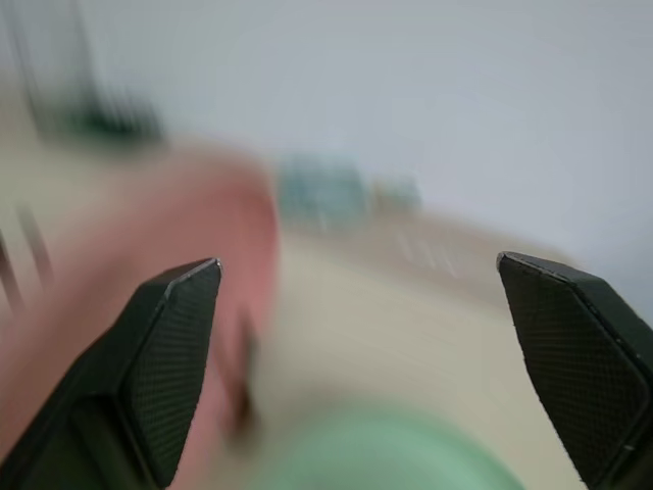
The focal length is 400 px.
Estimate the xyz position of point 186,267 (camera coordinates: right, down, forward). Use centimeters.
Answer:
(-3.0, 0.5, 9.0)

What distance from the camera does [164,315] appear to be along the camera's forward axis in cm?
6.8

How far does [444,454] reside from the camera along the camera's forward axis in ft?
0.829

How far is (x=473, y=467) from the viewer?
24.8cm

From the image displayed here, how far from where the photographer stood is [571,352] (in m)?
0.071

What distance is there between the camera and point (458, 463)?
0.250m

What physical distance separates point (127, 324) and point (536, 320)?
7.9 centimetres

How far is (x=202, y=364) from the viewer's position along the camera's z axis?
88 mm

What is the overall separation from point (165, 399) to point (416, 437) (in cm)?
23.5

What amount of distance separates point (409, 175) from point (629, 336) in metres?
0.558

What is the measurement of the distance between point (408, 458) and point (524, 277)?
208mm

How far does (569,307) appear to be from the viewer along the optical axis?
0.072m

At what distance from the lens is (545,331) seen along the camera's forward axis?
0.262ft

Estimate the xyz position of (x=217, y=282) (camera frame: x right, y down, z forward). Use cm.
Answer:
(-2.6, 1.0, 10.0)

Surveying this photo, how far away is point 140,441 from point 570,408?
74 mm

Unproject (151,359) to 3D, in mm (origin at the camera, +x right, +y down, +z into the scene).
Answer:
(-27, 18, 63)

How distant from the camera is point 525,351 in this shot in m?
0.089
